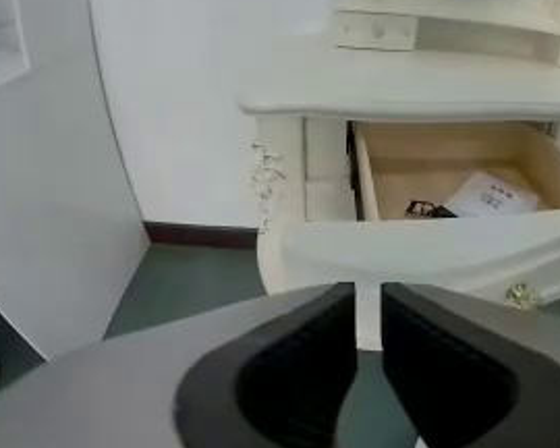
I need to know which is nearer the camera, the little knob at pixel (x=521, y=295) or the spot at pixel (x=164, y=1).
Between the spot at pixel (x=164, y=1) and the little knob at pixel (x=521, y=295), the nearer to the camera turns out to be the little knob at pixel (x=521, y=295).
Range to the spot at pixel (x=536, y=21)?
The distance from the camera to the spot at pixel (x=536, y=21) is 0.469 m.
